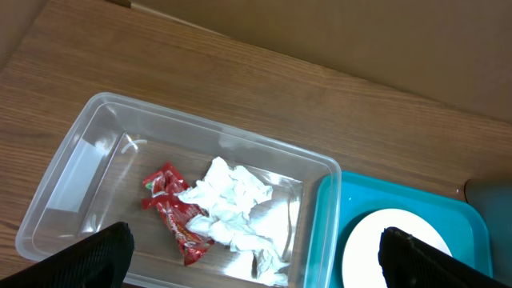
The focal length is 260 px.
forward distance from the fingertips along the tool axis to the teal tray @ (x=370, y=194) - 11 inches.
gripper approach distance the red wrapper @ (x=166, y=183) - 9 inches.
the red wrapper horizontal side vs hand - Left.
